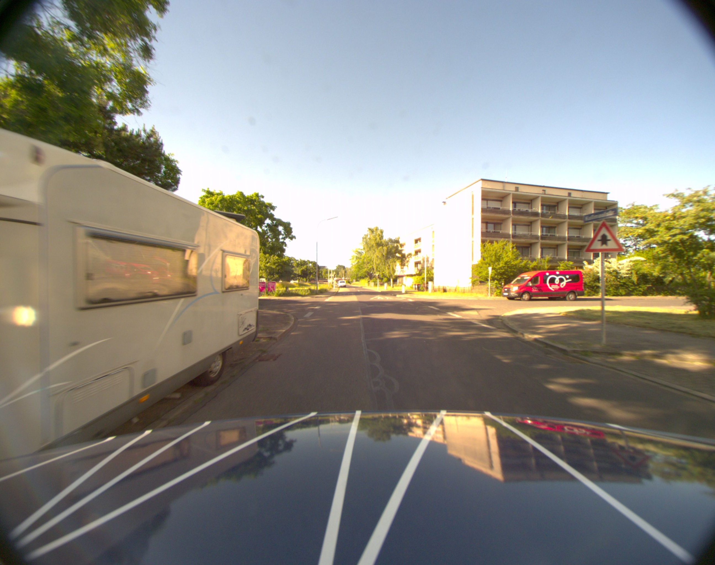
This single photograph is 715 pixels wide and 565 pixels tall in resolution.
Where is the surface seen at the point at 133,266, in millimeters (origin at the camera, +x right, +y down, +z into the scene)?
(-2185, -185, 2428)

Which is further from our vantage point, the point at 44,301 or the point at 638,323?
the point at 638,323

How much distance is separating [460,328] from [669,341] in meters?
5.06

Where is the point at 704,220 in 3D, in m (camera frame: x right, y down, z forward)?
(10.07, -1.88, 7.32)

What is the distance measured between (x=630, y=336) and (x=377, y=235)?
44.0 m

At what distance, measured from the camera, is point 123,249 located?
7.30 feet

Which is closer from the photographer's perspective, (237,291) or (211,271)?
(211,271)

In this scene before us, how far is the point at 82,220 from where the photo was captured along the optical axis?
74.3 inches

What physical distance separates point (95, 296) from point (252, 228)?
29.1 meters

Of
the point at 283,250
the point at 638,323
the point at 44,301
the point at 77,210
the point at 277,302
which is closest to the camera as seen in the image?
the point at 44,301

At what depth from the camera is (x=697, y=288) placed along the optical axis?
8.77 meters

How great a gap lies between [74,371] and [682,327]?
13373mm

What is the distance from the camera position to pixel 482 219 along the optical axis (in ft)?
98.3

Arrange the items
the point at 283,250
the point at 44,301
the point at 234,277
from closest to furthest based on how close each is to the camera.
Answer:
1. the point at 44,301
2. the point at 234,277
3. the point at 283,250

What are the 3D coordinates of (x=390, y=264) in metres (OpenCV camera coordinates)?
(5.99, -3.99, 47.37)

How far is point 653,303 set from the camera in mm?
18556

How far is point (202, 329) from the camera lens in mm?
3442

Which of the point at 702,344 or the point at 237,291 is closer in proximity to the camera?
the point at 237,291

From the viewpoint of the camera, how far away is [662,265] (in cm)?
889

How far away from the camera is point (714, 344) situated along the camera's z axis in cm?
606

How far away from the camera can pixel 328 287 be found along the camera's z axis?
42.9 metres

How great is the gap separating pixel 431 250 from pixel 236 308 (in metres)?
51.1

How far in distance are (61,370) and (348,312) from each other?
1158cm
